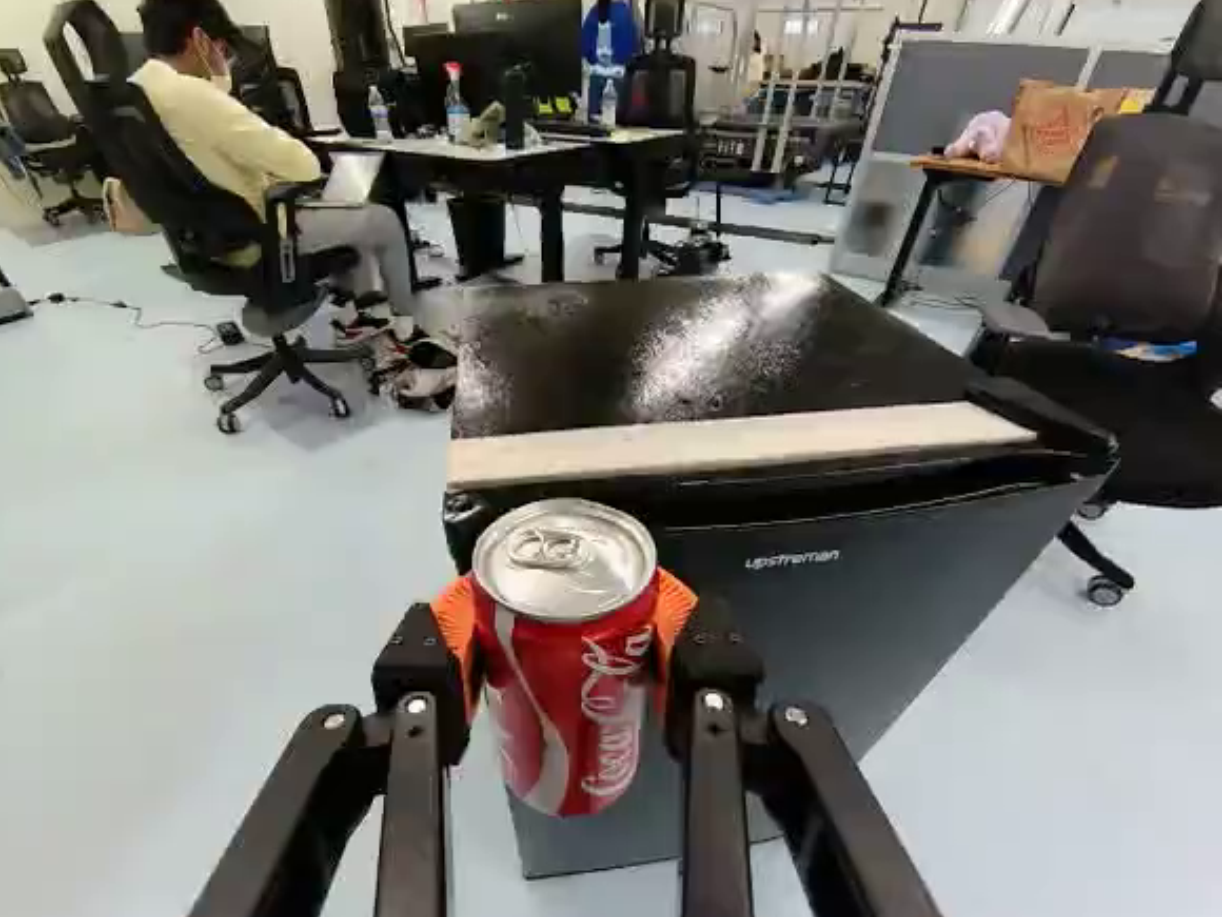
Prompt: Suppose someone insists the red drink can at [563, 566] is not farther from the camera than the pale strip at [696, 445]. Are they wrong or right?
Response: right

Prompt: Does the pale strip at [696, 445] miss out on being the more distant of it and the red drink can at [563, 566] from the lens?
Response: no

